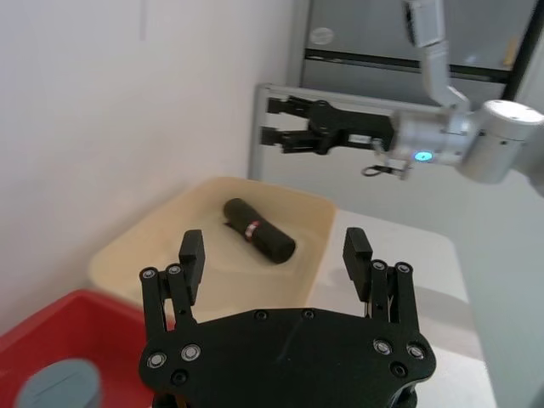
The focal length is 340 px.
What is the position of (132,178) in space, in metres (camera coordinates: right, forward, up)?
(-0.205, 0.486, 0.029)

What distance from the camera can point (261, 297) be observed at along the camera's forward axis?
1.568 ft

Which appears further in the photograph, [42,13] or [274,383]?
[42,13]

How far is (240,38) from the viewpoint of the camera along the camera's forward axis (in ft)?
2.333

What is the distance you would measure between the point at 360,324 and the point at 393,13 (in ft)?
3.346

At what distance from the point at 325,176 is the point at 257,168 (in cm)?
18.9

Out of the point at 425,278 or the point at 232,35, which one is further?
the point at 232,35

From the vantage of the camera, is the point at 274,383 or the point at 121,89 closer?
the point at 274,383

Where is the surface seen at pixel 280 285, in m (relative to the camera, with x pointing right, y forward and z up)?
(0.010, 0.507, -0.131)

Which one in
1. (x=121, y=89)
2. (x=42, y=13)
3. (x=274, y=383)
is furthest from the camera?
(x=121, y=89)

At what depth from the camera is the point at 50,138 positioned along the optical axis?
33.2 centimetres

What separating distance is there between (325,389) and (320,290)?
0.452 m

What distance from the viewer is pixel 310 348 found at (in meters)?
0.111

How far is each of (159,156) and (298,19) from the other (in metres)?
0.691

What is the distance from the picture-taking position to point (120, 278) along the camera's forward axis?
43.3 centimetres

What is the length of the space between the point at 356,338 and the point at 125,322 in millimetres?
289

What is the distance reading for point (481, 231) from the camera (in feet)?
2.722

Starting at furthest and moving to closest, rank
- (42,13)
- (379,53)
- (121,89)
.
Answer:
(379,53), (121,89), (42,13)

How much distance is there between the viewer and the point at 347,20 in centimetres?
95.3

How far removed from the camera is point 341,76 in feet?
3.307

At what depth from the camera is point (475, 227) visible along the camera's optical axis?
83.0 cm

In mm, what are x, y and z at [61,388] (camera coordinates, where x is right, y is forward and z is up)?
(-150, 235, -134)

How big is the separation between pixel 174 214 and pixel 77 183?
0.198 meters
